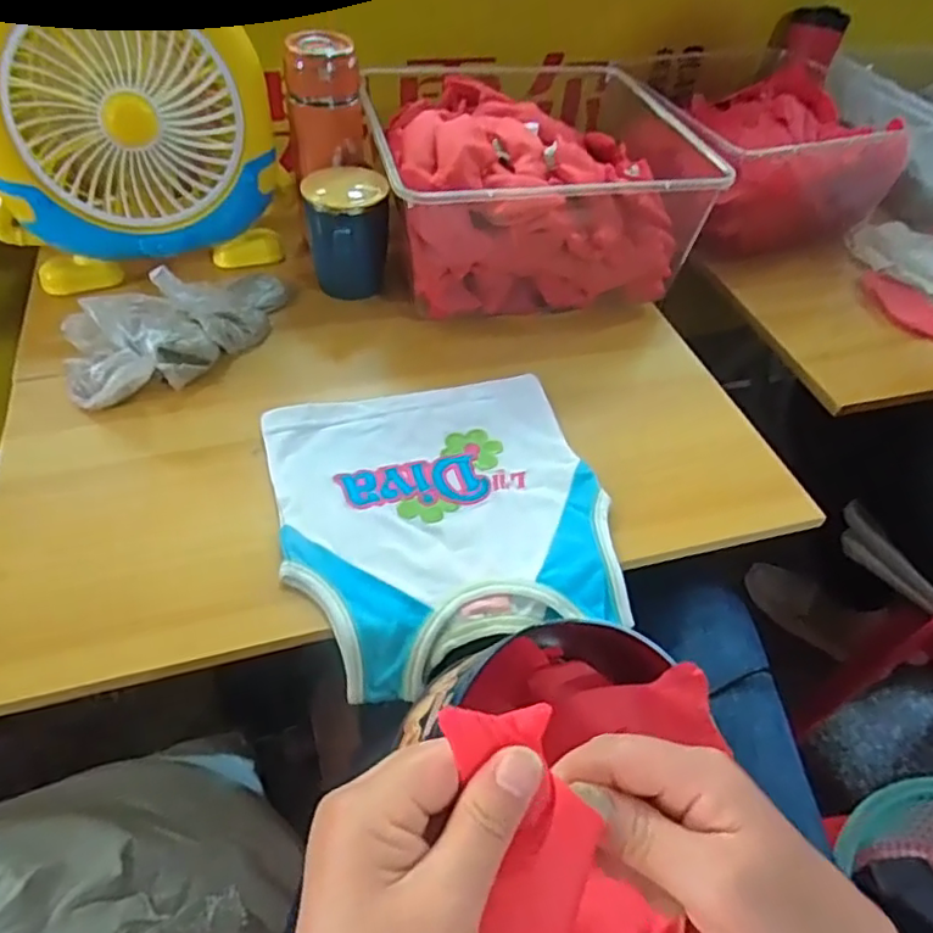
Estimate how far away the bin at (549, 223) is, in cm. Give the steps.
Opposite edges: (385, 172), (734, 174)
Actual span ≈ 34.7 cm
Span in pixels = √((734 - 385)² + (174 - 172)²) = 349 px
Focal length ≈ 700 px
Distance from the camera = focal length × actual span / span in pixels = 700 × 34.7 / 349 = 69.6 cm
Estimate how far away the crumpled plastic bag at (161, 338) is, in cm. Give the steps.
Opposite edges: (66, 379), (286, 285)
Actual span ≈ 21.0 cm
Span in pixels = √((286 - 66)² + (379 - 285)²) = 239 px
Distance from the camera = focal length × actual span / span in pixels = 700 × 21.0 / 239 = 61.5 cm
